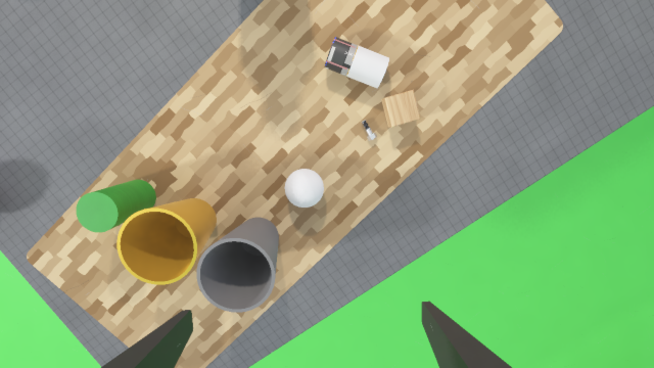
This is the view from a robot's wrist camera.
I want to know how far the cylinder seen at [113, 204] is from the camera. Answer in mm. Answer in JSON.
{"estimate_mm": 349}
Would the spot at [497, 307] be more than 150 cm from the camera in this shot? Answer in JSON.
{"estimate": false}
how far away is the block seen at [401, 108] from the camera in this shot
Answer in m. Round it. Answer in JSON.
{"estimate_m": 0.39}
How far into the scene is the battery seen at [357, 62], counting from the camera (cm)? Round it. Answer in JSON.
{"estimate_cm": 38}
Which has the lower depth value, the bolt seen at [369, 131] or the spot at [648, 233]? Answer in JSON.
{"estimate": "bolt seen at [369, 131]"}
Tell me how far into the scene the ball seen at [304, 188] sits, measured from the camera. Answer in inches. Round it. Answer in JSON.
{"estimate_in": 15}
